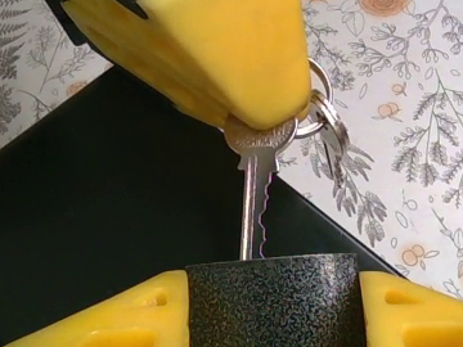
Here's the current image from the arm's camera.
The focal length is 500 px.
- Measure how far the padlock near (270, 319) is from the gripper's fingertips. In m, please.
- 0.011 m
